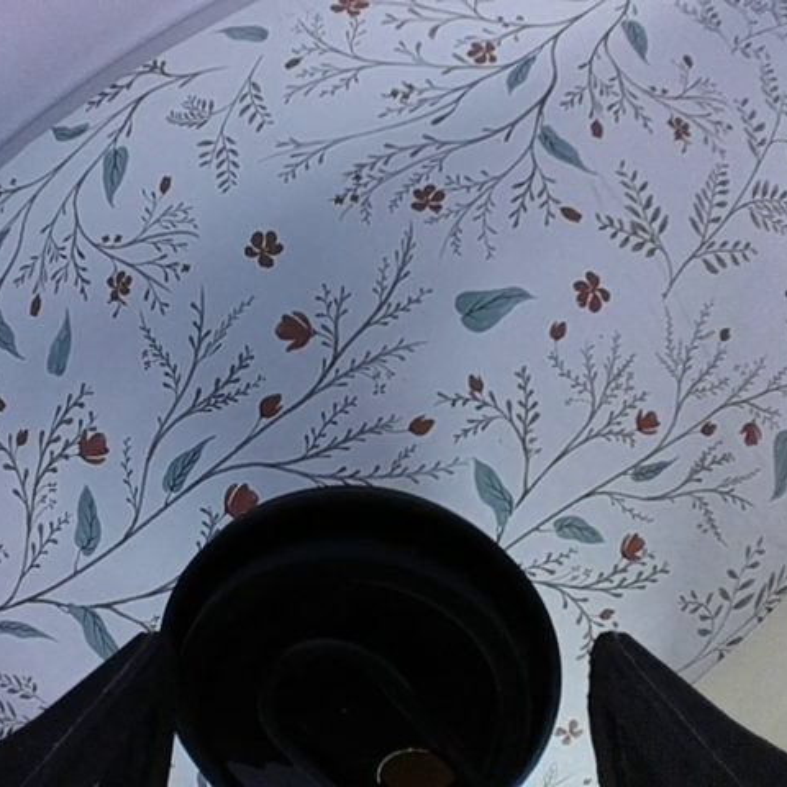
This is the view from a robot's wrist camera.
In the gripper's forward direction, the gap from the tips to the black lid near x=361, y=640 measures 7 mm.
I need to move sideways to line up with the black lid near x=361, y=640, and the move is 4 mm to the left.
